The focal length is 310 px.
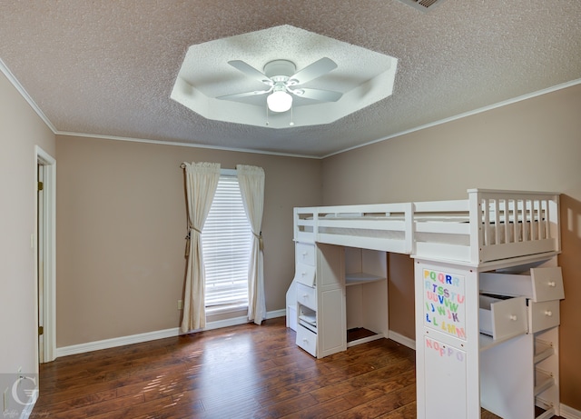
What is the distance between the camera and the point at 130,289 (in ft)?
11.8

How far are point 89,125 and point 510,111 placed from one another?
3.87 metres

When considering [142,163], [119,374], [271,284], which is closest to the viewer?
[119,374]

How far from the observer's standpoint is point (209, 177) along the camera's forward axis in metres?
3.93

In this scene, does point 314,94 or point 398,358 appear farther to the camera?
point 398,358

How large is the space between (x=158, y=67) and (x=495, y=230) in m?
2.34

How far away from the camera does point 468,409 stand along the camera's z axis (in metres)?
1.85

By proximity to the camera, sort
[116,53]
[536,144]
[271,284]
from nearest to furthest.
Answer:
[116,53] < [536,144] < [271,284]

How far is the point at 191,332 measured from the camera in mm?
3855

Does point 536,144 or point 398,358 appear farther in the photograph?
point 398,358

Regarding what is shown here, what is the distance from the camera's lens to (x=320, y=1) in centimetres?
135

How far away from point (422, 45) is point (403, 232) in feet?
4.04

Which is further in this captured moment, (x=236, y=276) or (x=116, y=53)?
(x=236, y=276)

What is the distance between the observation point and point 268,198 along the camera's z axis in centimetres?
441

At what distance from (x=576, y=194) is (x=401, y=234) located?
123cm

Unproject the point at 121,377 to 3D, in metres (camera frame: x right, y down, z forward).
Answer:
(-1.57, 1.56, 2.86)

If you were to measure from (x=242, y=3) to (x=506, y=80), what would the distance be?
1.89 meters

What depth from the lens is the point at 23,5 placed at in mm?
1326

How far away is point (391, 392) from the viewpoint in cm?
257

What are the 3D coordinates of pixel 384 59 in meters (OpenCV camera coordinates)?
(0.69, -1.11, 2.27)

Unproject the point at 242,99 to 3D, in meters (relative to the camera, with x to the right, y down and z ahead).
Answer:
(-0.47, -1.07, 3.01)

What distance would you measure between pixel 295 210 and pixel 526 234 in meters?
2.16

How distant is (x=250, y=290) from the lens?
4.18 m
